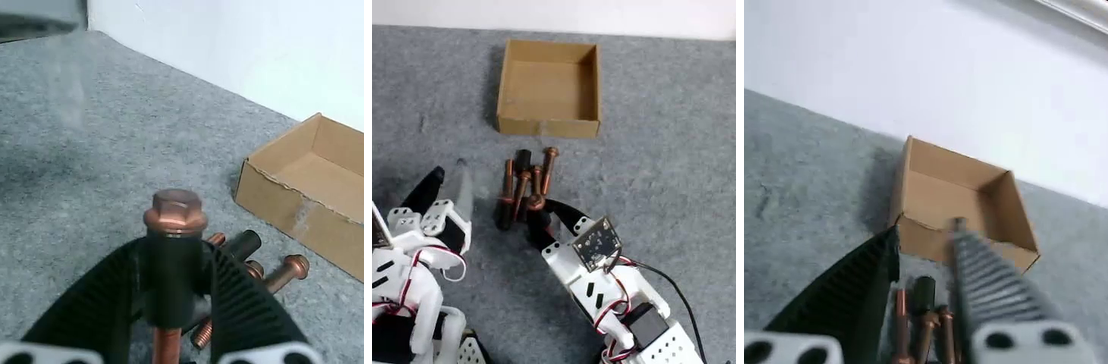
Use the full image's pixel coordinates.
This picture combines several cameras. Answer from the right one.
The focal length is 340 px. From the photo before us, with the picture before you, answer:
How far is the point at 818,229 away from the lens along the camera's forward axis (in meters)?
0.33

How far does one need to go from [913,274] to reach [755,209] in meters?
0.16

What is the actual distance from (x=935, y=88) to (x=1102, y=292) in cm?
33.8

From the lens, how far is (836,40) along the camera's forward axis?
1.440ft

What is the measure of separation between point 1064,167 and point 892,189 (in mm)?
302

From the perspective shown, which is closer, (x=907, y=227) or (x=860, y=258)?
(x=860, y=258)

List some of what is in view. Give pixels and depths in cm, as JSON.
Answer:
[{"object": "box", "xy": [931, 240], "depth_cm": 33.1}, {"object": "bolts", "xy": [927, 322], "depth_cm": 28.2}]

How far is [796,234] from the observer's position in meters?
0.31

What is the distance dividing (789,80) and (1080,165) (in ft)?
1.51

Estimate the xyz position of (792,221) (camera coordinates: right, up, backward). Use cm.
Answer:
(-12.7, -3.8, -32.4)

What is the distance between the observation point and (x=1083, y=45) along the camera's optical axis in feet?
1.47

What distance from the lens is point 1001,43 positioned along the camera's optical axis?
0.44 meters

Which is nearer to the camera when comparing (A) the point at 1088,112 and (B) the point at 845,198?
(B) the point at 845,198

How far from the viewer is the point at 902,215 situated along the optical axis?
12.49 inches

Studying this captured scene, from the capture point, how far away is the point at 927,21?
1.402ft

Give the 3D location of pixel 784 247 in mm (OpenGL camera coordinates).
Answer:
(-125, -57, -299)

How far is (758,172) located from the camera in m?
0.36

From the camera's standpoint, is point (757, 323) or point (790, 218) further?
point (790, 218)
